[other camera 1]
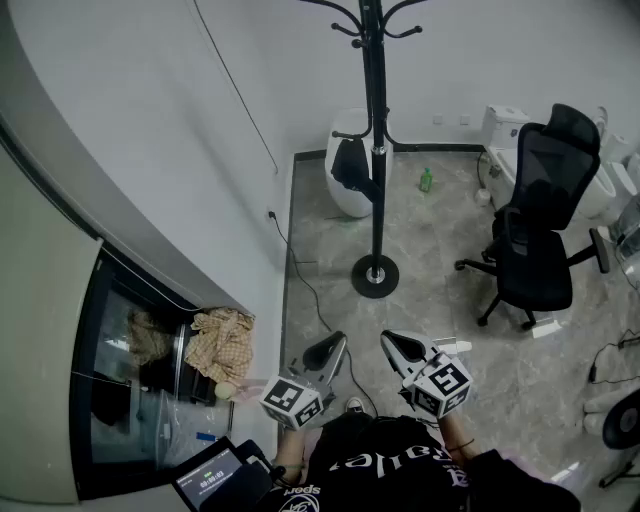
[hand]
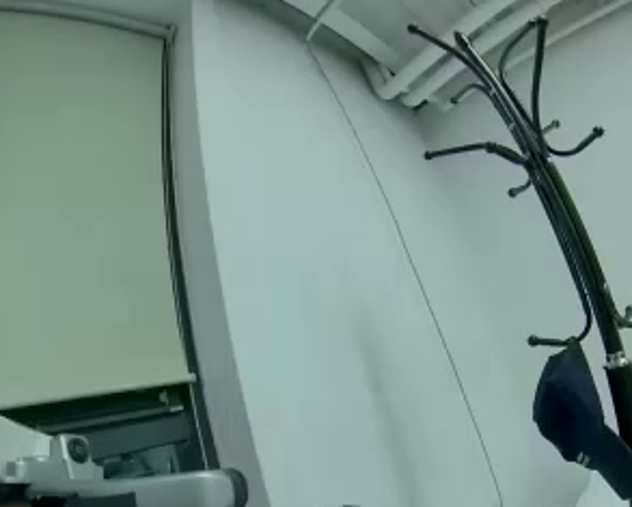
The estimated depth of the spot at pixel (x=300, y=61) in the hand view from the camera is one hundred fifty centimetres.
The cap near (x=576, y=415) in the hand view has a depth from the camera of forty-one centimetres.
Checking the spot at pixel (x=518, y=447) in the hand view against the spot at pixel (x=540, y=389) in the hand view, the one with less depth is the spot at pixel (x=540, y=389) in the hand view.
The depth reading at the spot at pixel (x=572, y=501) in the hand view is one hundred eight centimetres.
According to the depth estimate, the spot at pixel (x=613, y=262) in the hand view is one hundred twenty-four centimetres from the camera.
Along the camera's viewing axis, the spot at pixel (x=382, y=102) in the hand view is one hundred ninety-three centimetres out.
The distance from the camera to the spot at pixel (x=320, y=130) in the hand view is one hundred twenty-nine centimetres.
